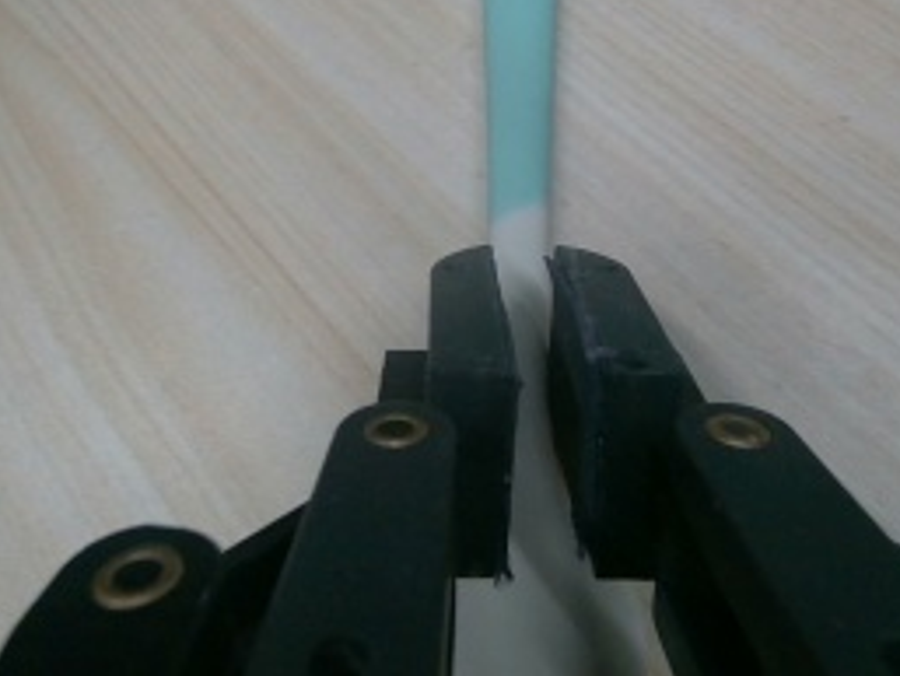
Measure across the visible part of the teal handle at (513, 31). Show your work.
Physical span ≈ 1.3 cm
Opposite edges: (485, 31), (555, 31)
Span in pixels = 555 - 485 = 70 px
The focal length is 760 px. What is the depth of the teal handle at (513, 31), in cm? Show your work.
Distance = focal length × physical span / span in pixels = 760 × 1.3 / 70 = 14.1 cm
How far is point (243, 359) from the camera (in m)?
0.121
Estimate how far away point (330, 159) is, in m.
0.134
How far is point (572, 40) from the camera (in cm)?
13.8
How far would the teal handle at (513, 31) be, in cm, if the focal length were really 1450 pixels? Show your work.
Distance = focal length × physical span / span in pixels = 1450 × 1.3 / 70 = 26.9 cm
